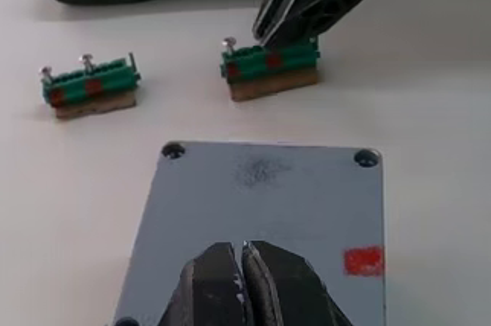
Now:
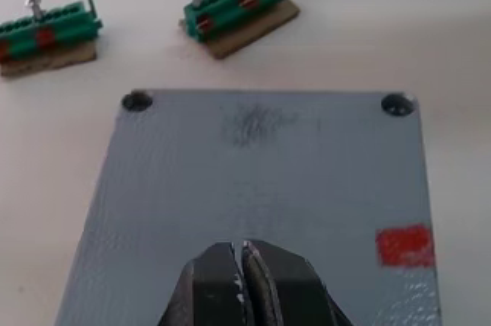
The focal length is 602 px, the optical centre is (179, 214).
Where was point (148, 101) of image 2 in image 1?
[181, 150]
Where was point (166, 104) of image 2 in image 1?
[195, 152]
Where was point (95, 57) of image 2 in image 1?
[134, 104]
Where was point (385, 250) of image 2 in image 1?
[349, 263]
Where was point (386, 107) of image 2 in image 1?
[358, 159]
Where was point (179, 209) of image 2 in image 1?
[202, 231]
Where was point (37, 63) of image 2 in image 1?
[87, 108]
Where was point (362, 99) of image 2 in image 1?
[341, 153]
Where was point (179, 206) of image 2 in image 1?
[203, 229]
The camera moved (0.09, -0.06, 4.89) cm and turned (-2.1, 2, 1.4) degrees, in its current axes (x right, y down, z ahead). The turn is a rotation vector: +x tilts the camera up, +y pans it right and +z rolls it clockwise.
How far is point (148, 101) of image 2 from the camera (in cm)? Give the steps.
Same point in image 1: (181, 150)
Lens distortion: small
Without the rotation = (181, 150) rotated by (2.1, -2, -1.4) degrees = (158, 128)
Disparity in y = 128 - 101 = 27 px
Pixels from centre = 128 - 214 = -86 px
Depth = (focal length * move down - pixels from centre * move ahead) / disparity = (602 * (-0.06) - (-86) * 4.89) / 27 = (-36.12 - (-420.54)) / 27 = 384.42 / 27 = 14.2 cm
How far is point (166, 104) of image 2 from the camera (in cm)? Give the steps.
Same point in image 1: (195, 152)
Lens distortion: small
Without the rotation = (195, 152) rotated by (2.1, -2, -1.4) degrees = (172, 130)
Disparity in y = 130 - 104 = 26 px
Pixels from centre = 130 - 214 = -84 px
Depth = (focal length * move down - pixels from centre * move ahead) / disparity = (602 * (-0.06) - (-84) * 4.89) / 26 = (-36.12 - (-410.76)) / 26 = 374.64 / 26 = 14.4 cm
